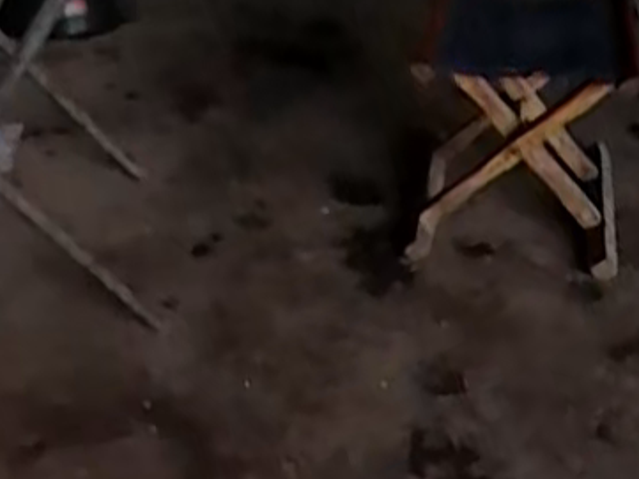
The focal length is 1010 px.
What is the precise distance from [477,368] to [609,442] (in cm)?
17.0

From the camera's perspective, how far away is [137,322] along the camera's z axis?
114.5 cm

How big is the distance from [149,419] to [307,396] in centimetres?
16.3

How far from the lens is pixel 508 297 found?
47.80 inches

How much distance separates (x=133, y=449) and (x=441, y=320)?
1.254 ft

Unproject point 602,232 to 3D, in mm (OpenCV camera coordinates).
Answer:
(364, -9, 1280)

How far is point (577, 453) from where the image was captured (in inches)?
39.11

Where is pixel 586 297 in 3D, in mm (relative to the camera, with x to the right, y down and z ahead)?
(323, 71, 1203)

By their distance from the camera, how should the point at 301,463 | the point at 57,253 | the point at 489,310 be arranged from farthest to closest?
the point at 489,310 > the point at 57,253 > the point at 301,463

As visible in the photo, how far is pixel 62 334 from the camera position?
116.7cm

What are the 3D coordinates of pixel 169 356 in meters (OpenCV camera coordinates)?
(-0.168, 0.131, 1.157)

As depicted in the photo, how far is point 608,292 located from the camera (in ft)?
3.961

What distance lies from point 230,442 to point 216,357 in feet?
0.470

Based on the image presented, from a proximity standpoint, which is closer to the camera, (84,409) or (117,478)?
(117,478)

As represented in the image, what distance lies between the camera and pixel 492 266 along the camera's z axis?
125.3 centimetres

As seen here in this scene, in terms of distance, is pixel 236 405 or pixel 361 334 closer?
pixel 236 405

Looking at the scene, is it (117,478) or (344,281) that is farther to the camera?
(344,281)

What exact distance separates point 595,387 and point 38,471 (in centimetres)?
57.3

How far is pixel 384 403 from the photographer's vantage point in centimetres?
104.9

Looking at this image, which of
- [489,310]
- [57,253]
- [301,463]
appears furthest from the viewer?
[489,310]

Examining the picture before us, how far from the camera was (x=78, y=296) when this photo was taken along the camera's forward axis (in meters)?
1.127

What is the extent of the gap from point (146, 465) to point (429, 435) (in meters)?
0.282

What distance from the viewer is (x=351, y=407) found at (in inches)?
41.50
